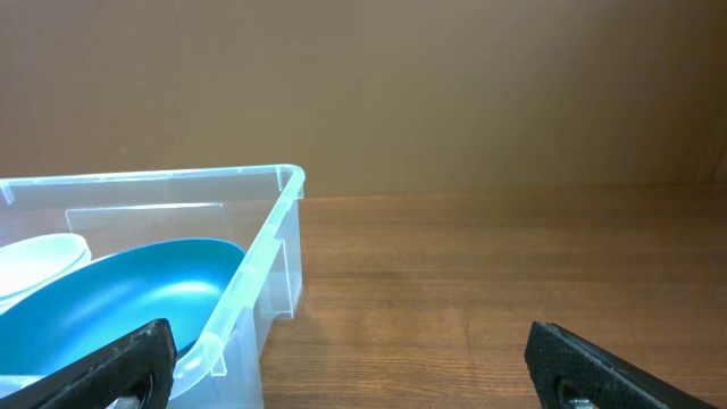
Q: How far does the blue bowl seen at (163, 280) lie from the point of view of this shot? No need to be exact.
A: 15 inches
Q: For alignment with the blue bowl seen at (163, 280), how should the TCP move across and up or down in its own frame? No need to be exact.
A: left: 8 inches, down: 6 inches
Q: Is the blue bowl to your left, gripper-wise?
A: yes
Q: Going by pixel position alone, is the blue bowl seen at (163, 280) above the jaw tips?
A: yes
